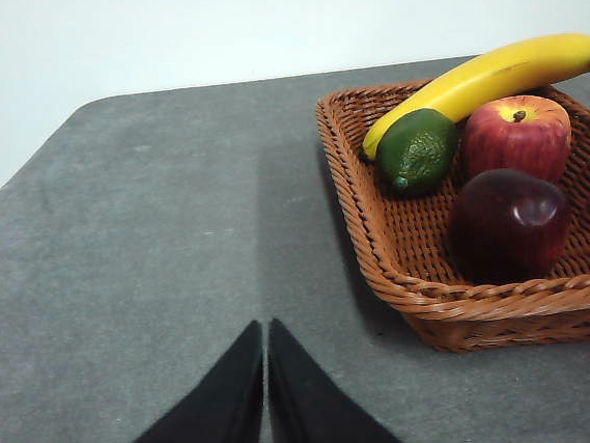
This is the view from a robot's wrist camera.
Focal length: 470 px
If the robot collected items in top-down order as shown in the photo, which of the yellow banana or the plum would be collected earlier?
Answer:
The yellow banana
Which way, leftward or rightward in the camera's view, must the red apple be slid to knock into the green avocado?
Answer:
Leftward
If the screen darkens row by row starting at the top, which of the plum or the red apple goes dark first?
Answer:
The red apple
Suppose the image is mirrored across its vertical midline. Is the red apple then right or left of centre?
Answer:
Left
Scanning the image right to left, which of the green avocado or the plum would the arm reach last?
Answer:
The green avocado
